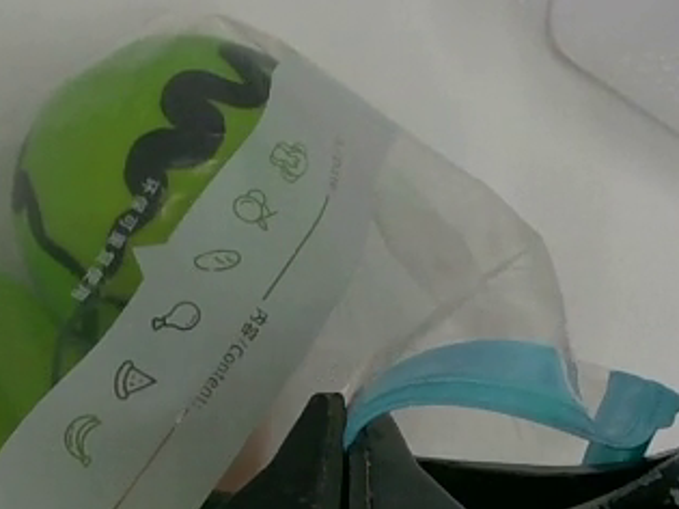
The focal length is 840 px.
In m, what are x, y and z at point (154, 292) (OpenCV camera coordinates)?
(-0.032, 0.007, 0.146)

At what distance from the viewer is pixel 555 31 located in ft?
1.226

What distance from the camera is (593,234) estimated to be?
38.2 centimetres

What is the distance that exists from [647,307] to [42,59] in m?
0.293

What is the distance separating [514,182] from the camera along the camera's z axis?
35.2cm

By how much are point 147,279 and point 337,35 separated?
18.0cm

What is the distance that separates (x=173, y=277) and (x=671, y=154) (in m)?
0.348

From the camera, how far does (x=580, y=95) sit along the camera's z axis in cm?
38.8

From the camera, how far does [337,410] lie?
0.435ft

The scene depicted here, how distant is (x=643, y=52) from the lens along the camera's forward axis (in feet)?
1.133

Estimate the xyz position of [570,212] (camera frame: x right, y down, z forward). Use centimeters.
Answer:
(10.2, -1.8, 37.3)

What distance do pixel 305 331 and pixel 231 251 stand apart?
0.020 m

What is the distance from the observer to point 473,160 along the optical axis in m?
0.339

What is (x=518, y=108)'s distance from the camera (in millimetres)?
360

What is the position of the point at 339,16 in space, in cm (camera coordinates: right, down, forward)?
(0.0, -8.5, 30.6)

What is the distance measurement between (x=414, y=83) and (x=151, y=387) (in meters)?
0.210

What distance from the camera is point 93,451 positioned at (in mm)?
142
